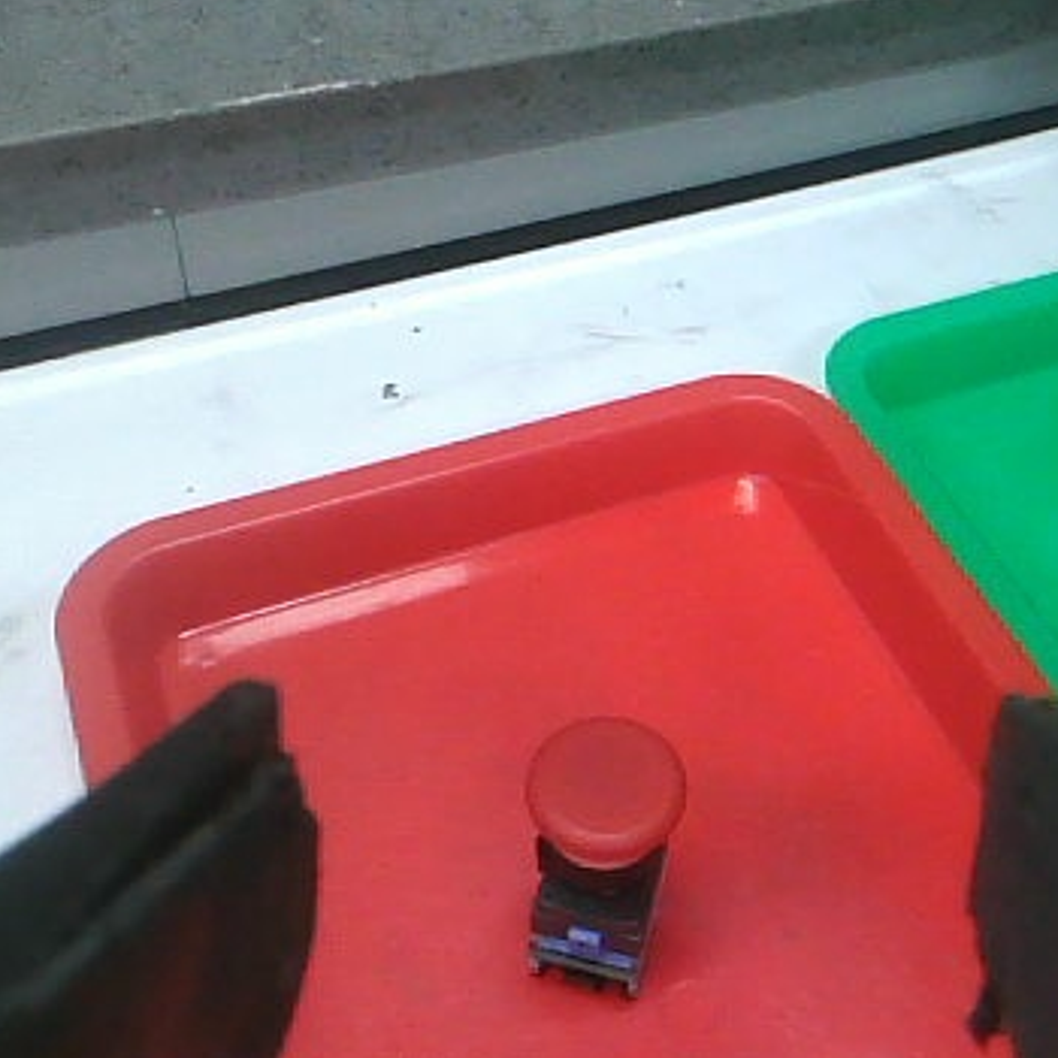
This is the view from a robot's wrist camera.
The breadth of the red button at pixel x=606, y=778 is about 4 cm.
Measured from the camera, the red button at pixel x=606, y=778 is 35 cm away.
